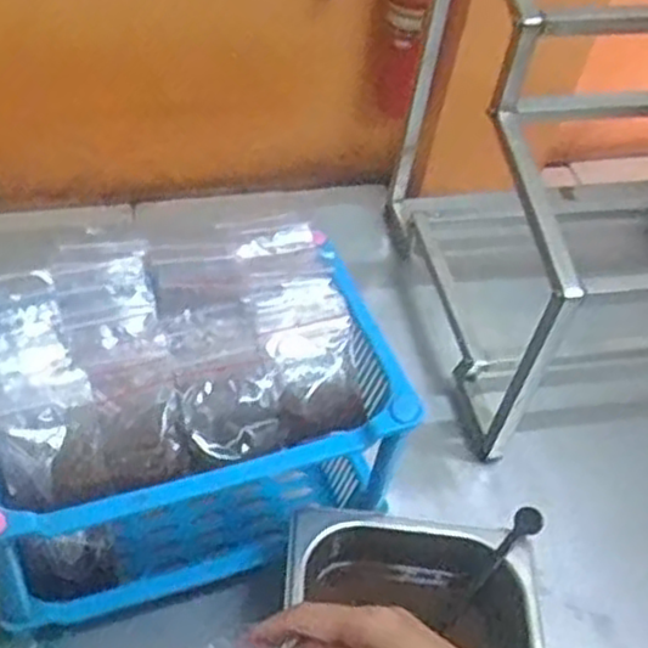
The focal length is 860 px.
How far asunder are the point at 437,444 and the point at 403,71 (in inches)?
39.78

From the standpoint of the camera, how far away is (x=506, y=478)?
2.741 feet

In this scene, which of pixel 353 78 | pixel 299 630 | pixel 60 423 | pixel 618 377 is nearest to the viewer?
pixel 299 630

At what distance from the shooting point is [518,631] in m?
0.665

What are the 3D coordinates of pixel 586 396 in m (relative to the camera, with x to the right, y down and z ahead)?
(0.265, 0.073, 0.908)

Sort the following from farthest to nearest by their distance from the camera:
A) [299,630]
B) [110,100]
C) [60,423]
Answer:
[110,100] → [60,423] → [299,630]

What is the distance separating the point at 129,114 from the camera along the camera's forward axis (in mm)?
2193

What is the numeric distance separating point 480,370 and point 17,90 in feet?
5.297

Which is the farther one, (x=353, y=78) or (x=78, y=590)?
(x=353, y=78)

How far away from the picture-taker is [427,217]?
990 millimetres

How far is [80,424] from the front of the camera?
1.915 feet

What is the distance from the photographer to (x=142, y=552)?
64.7cm

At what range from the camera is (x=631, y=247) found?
3.592 ft

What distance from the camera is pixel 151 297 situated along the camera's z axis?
63.9 centimetres

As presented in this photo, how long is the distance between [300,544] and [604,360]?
0.406 m

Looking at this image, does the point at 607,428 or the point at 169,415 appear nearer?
the point at 169,415

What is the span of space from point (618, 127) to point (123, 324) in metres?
0.742

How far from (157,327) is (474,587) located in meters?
0.308

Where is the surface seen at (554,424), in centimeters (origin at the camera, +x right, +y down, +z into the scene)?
(23.3, 10.1, 90.5)

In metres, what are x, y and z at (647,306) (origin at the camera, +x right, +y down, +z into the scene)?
(0.321, -0.018, 0.892)

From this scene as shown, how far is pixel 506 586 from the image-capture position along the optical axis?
66.3 cm

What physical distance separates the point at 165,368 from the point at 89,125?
1.825 m
